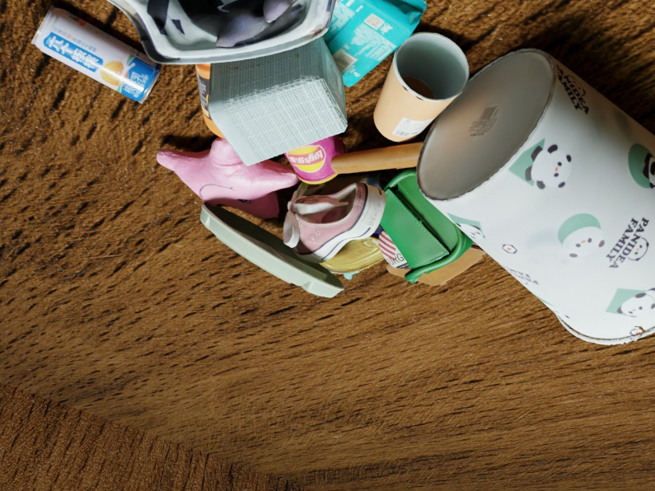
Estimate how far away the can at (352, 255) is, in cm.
113.1
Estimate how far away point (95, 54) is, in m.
0.836
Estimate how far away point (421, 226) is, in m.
0.917
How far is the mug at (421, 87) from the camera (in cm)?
80.1
